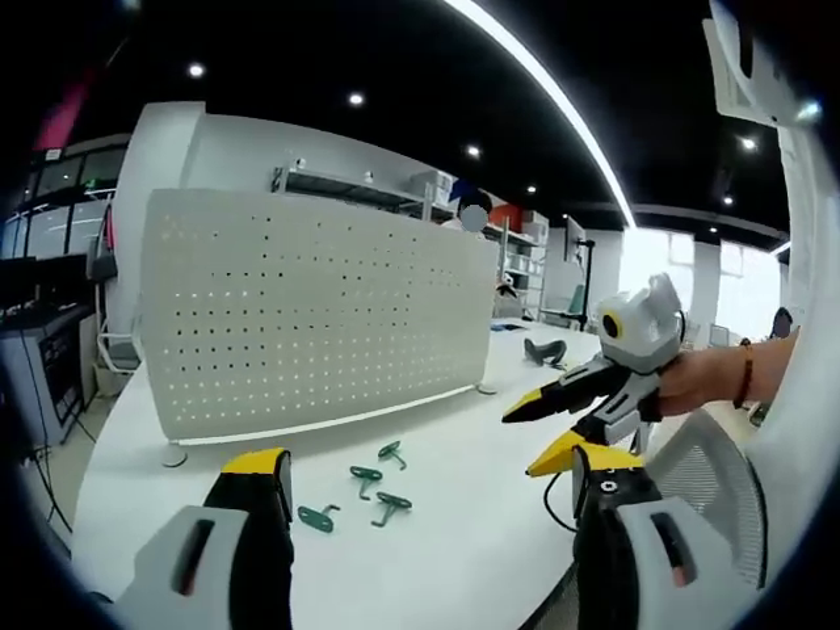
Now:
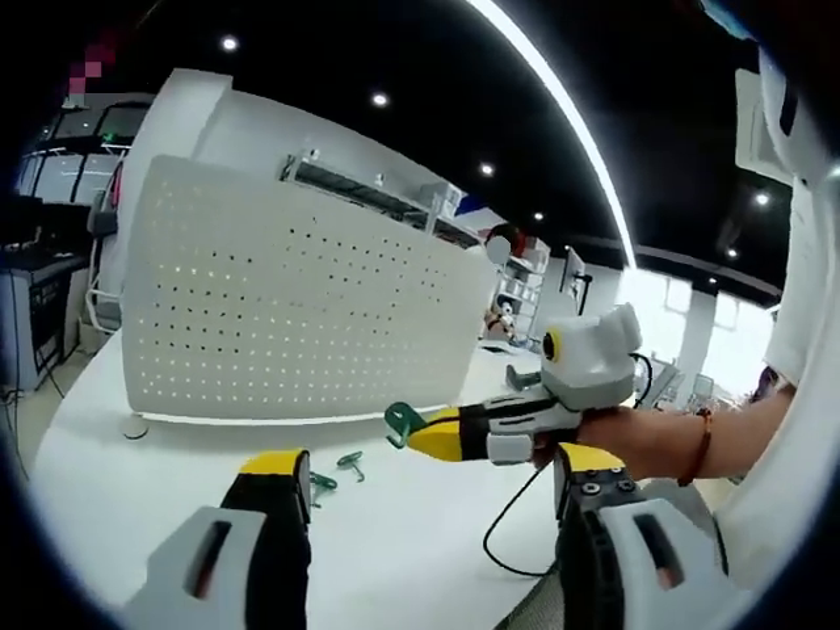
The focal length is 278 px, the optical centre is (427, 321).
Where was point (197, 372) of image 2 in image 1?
[227, 390]
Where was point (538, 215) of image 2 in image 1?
[531, 189]
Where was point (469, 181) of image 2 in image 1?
[458, 166]
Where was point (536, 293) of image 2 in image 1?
[541, 265]
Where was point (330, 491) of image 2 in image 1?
[375, 482]
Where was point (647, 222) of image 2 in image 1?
[640, 180]
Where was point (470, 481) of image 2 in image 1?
[506, 450]
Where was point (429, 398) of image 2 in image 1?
[456, 381]
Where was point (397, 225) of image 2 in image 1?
[398, 218]
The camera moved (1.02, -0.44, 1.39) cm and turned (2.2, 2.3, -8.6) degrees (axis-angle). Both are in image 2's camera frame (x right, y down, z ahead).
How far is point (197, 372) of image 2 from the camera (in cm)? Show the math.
Same point in image 1: (227, 390)
Lens distortion: too large to triangulate
Depth by eye: about 28.9 cm
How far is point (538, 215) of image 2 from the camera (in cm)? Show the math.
Same point in image 1: (531, 189)
Lens distortion: too large to triangulate
Depth by eye: about 448.6 cm
